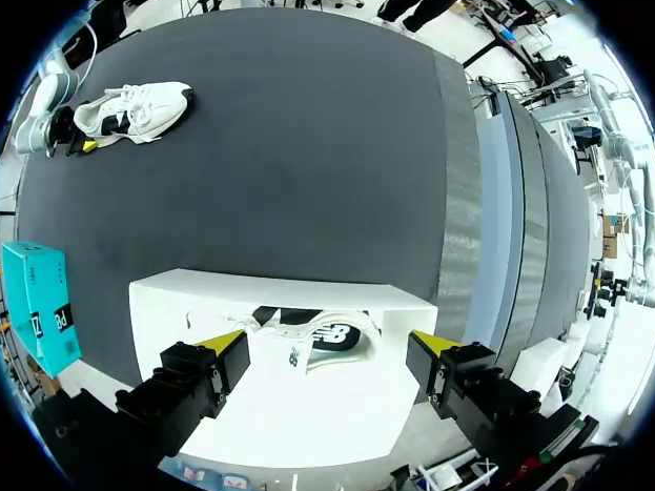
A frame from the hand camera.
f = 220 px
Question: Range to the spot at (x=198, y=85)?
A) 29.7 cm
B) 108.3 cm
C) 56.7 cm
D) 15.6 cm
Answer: A) 29.7 cm

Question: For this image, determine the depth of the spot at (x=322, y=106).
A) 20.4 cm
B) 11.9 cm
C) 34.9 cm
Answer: C) 34.9 cm

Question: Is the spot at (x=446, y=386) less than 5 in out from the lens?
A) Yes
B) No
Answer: A) Yes

